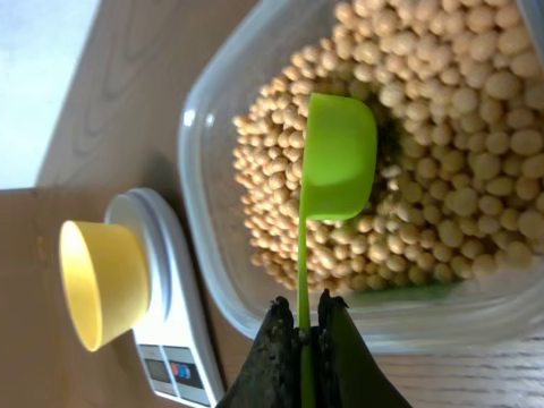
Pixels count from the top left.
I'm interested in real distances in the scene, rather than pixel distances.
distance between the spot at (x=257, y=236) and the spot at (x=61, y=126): 27 inches.
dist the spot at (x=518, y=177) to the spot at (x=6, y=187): 47 inches.
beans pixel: (x=458, y=147)
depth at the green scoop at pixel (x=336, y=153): 5 inches.
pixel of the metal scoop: No metal scoop in this image.
